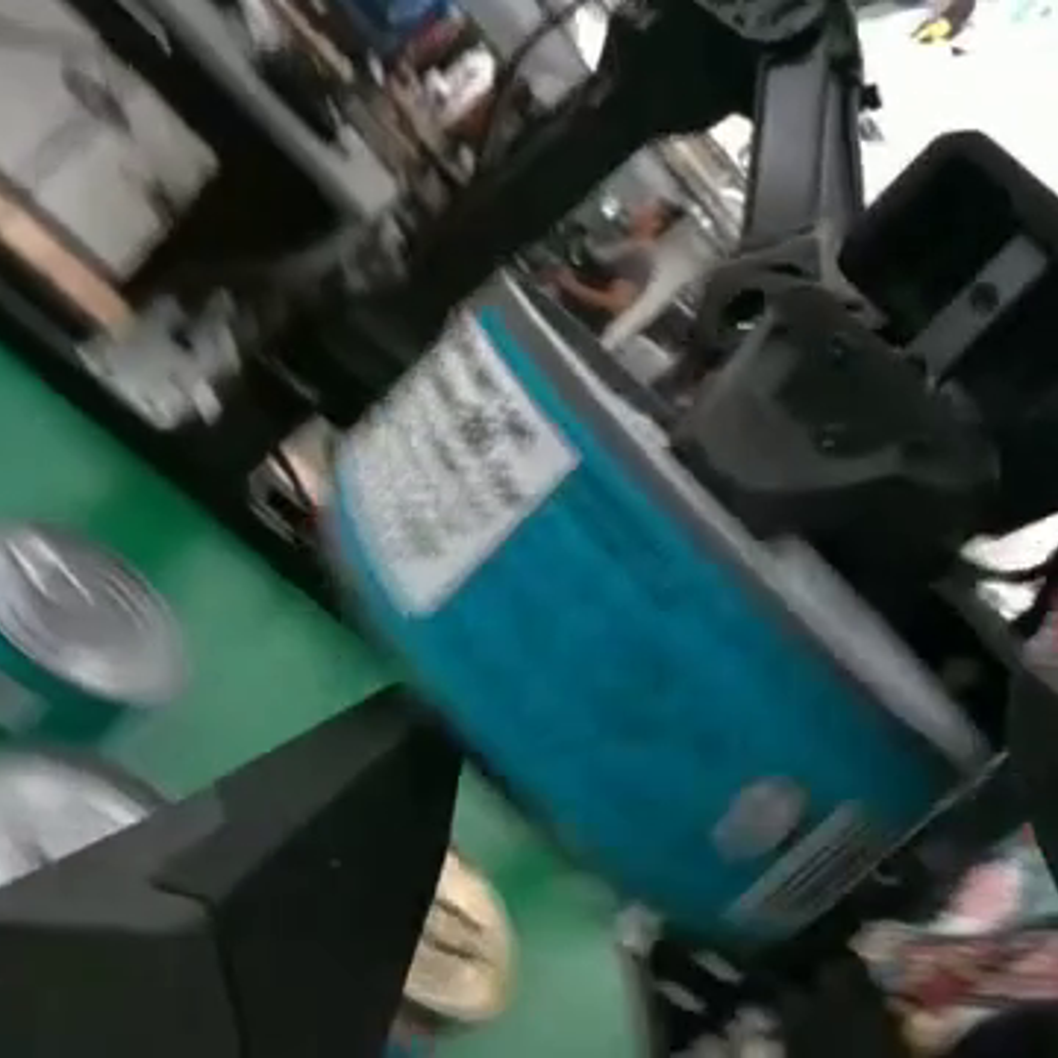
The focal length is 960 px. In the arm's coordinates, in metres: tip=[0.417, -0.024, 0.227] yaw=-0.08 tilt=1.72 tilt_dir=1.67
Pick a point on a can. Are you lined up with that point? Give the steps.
Can: pixel (621, 692)
Going straight down, the gripper lands: below the picture
Error right in the picture ~ -0.014 m
Error up in the picture ~ -0.021 m, ignoring height (the point only appears above the landing spot because of the viewpoint)
Picture right, in the arm's axes = (cos(yaw), sin(yaw)) = (cos(-0.08), sin(-0.08)) = (0.997, -0.080)
Picture up, in the arm's axes = (-sin(yaw), cos(yaw)) = (0.080, 0.997)
Move = error right * picture right + error up * picture up = -0.014 * (0.997, -0.080) + (-0.021) * (0.080, 0.997) = (-0.016, -0.020) m
New position = tip + move = (0.417, -0.024) + (-0.016, -0.020) = (0.401, -0.044) m
Length of the move = sqrt((-0.016)**2 + (-0.020)**2) = 0.026 m
Lined up (within 0.02 m)? 0.026 >= 0.02, so no
